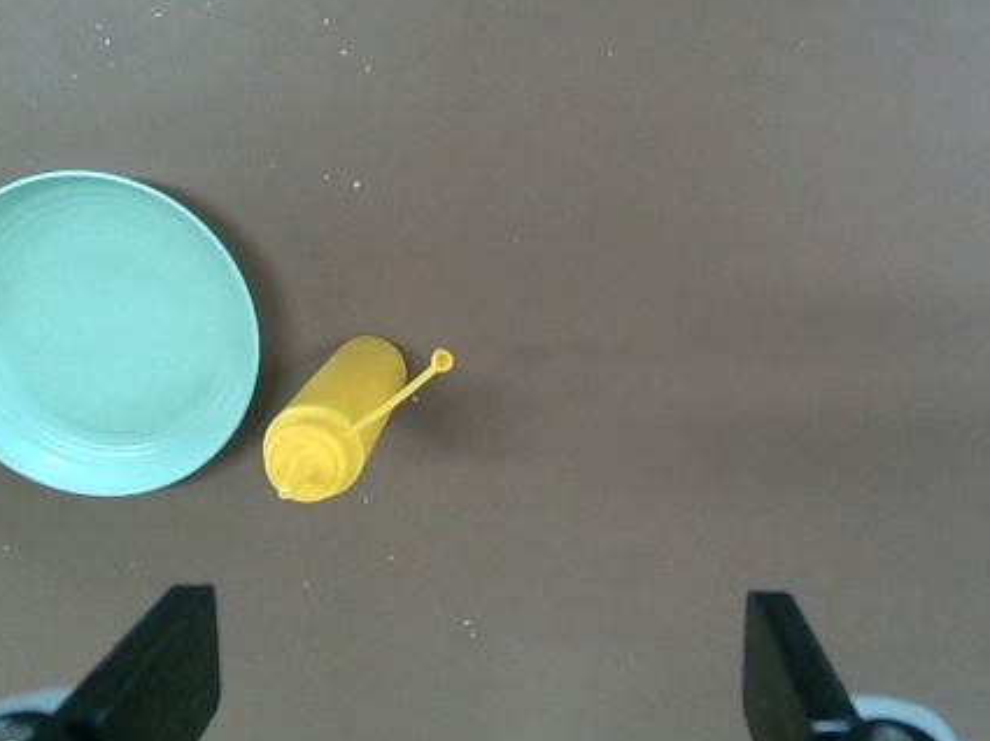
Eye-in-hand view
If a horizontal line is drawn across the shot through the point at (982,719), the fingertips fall above it.
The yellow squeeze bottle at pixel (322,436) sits 265 mm from the gripper's fingertips.
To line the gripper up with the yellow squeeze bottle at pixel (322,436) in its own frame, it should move 90 mm left and 39 mm down.
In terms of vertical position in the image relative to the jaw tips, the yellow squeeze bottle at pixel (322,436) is further up.
